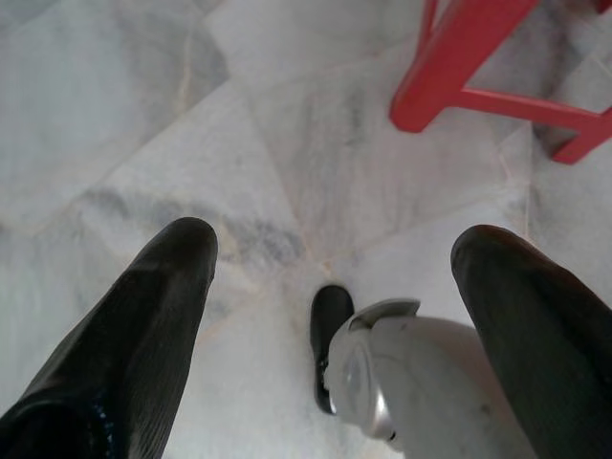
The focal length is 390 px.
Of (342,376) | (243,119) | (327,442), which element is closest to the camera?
(342,376)

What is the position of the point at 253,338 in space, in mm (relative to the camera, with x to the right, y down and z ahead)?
(-87, 179, 628)

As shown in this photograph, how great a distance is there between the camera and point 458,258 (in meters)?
0.103

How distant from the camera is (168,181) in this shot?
662mm

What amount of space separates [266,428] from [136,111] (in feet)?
1.904

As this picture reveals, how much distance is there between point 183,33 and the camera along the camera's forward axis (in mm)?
701

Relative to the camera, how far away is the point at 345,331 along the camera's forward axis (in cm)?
33.5

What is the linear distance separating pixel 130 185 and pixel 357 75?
44.1 centimetres

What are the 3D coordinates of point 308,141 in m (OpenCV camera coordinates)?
(0.002, -0.150, 0.671)

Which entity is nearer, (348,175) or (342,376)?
(342,376)

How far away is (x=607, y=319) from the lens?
0.064 m

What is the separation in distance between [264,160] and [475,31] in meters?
0.368

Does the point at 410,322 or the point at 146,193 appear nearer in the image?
the point at 410,322

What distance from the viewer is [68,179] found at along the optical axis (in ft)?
2.184

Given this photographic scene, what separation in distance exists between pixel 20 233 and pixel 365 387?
2.174 feet

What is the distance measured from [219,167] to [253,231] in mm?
127

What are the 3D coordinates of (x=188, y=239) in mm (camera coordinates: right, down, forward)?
(-28, 3, 91)

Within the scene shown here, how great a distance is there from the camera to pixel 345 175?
0.663 metres

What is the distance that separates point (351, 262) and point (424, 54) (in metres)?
0.331

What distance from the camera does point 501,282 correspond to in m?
0.081

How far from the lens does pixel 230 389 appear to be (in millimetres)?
619

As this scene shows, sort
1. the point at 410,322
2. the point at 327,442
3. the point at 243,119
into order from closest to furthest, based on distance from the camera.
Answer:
the point at 410,322, the point at 327,442, the point at 243,119

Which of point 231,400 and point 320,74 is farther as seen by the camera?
point 320,74
